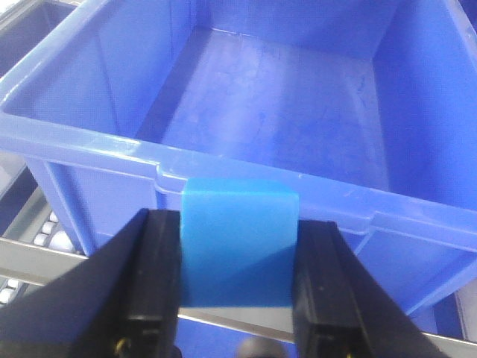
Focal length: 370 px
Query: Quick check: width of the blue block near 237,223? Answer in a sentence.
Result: I'd say 3.2 centimeters.
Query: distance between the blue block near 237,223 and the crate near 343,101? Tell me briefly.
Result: 48.2 centimeters
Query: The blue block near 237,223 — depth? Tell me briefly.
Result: About 10.2 centimeters from the camera.
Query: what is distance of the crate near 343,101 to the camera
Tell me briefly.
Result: 54.2 centimeters.
